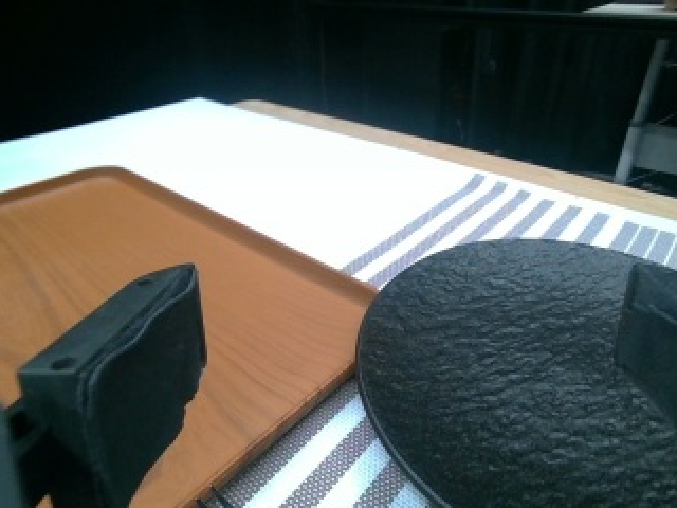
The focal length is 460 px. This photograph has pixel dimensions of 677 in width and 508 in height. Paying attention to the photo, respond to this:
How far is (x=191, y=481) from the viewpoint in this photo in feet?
0.62

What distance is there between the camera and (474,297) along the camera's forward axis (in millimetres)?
263

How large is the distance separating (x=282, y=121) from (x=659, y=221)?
0.46 metres

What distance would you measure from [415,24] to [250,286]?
3.969 ft

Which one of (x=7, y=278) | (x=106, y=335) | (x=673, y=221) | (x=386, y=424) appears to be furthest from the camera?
(x=673, y=221)

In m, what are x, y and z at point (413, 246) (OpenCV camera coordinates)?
(0.057, -0.006, 0.341)

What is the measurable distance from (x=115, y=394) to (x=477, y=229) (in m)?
0.33

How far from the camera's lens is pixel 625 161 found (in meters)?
1.48

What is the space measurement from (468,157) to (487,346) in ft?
1.07

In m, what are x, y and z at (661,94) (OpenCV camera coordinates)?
(1.081, -0.536, 1.464)

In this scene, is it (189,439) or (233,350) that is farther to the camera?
(233,350)

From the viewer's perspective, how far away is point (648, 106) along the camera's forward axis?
1383 mm

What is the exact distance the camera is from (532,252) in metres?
0.29

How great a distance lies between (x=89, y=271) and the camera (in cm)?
33.0

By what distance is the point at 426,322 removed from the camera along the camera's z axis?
24.5 cm

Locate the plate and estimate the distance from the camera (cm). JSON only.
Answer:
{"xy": [523, 318], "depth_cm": 25.0}

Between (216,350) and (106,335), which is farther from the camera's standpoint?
(216,350)

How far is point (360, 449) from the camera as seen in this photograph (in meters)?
0.20
